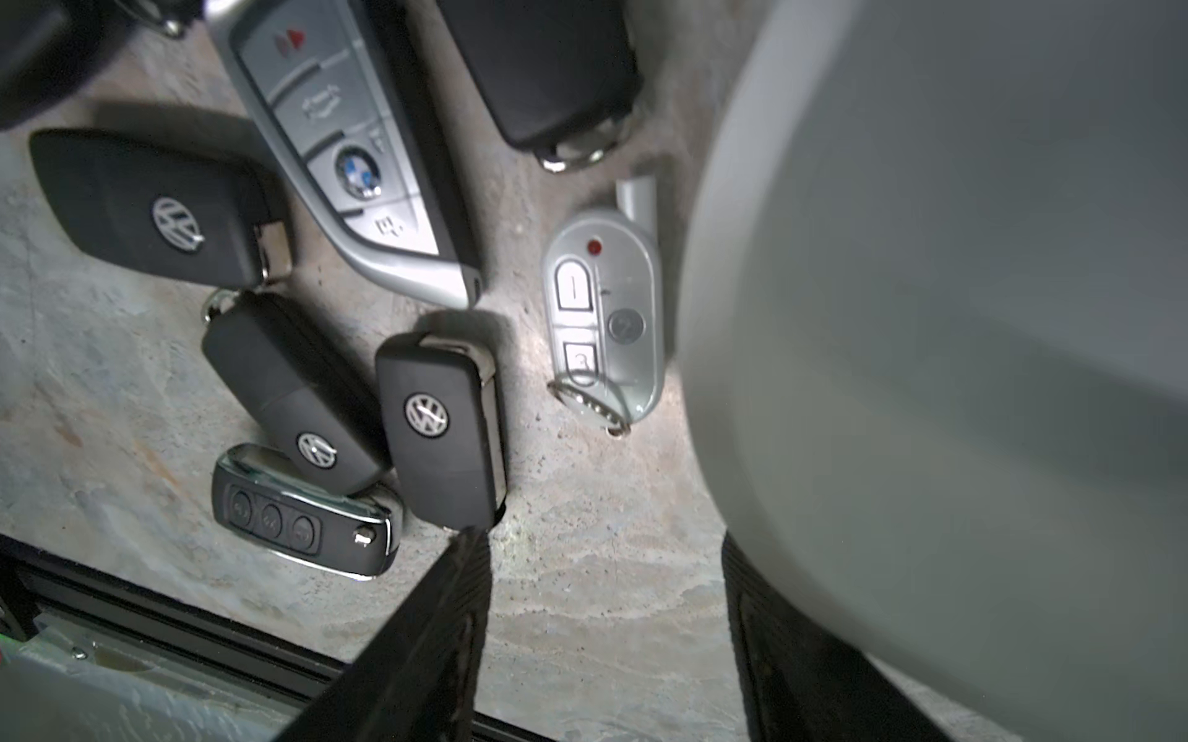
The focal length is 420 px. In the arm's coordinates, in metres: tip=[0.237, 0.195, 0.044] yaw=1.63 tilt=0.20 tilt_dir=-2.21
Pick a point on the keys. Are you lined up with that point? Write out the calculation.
Keys: pixel (443, 418)
Going straight down, the gripper lands at: (622, 489)
Error right in the image ≈ -0.053 m
Error up in the image ≈ 0.025 m
Image right, in the arm's axes = (cos(yaw), sin(yaw)) = (cos(1.63), sin(1.63)) = (-0.059, 0.998)
Image up, in the arm's axes = (-sin(yaw), cos(yaw)) = (-0.998, -0.059)
Move = error right * image right + error up * image up = -0.053 * (-0.059, 0.998) + 0.025 * (-0.998, -0.059) = (-0.022, -0.054) m
New position = tip + move = (0.237, 0.195) + (-0.022, -0.054) = (0.215, 0.141) m
Length of the move = sqrt((-0.022)^2 + (-0.054)^2) = 0.058 m
Lined up (within 0.02 m)? 0.058 >= 0.02, so no
